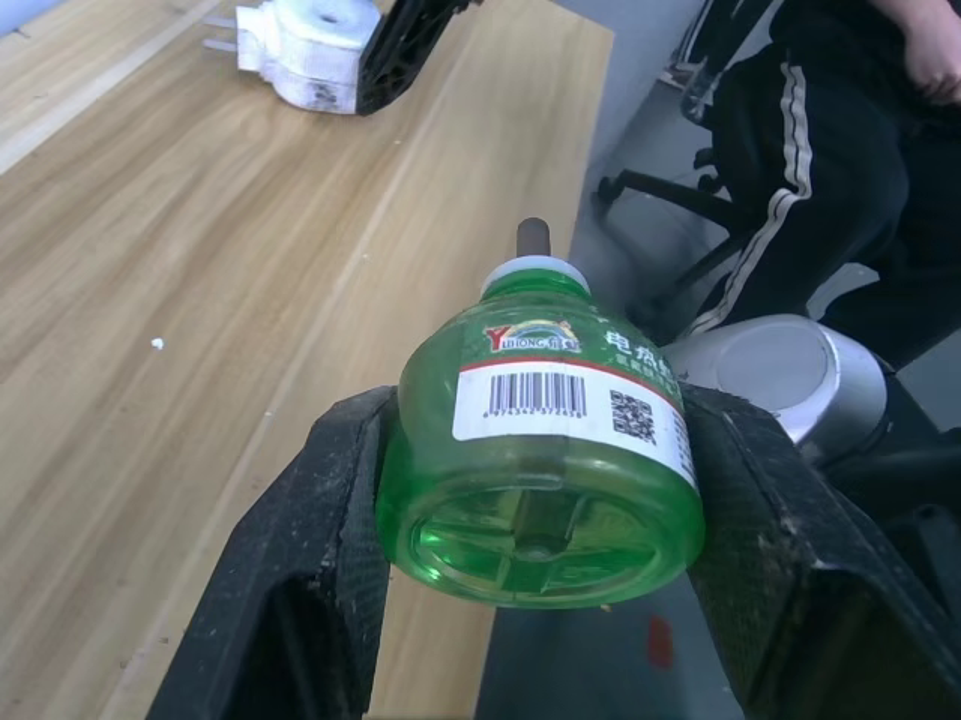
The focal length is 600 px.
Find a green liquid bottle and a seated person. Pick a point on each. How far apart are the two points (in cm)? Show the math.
Green liquid bottle: pixel (547, 450), depth ~ 6.5 cm
Seated person: pixel (841, 135), depth ~ 85.0 cm
Offset across the image ~ 61.0 cm
Depth offset = 85.0 - 6.5 = 78.5 cm
Total distance = sqrt(offset across the image**2 + depth offset**2) = sqrt(61.0**2 + 78.5**2) = 99.4 cm
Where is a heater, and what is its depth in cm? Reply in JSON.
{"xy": [307, 54], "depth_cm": 28.6}
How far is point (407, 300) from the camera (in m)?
0.269
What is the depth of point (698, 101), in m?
1.092
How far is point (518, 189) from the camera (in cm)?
33.7
